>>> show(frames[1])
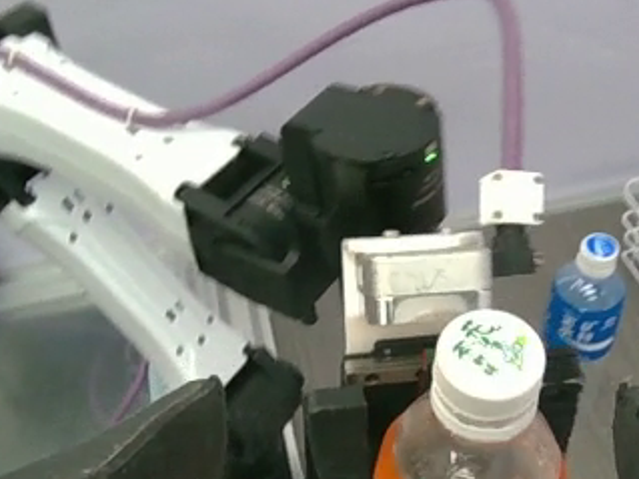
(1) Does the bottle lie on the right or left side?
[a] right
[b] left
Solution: a
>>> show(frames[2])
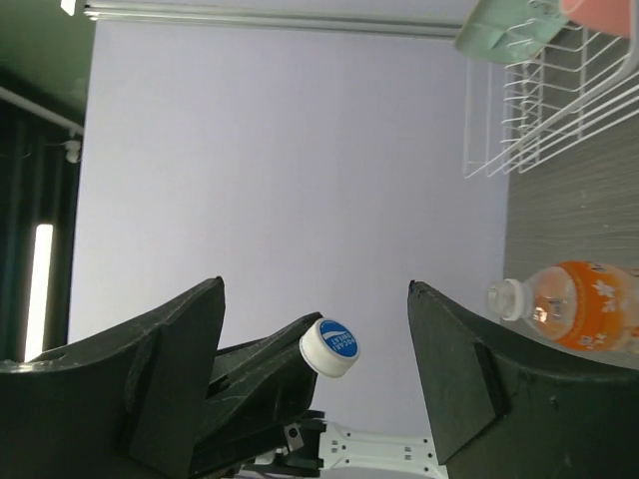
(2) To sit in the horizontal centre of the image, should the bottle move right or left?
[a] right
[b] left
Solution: b
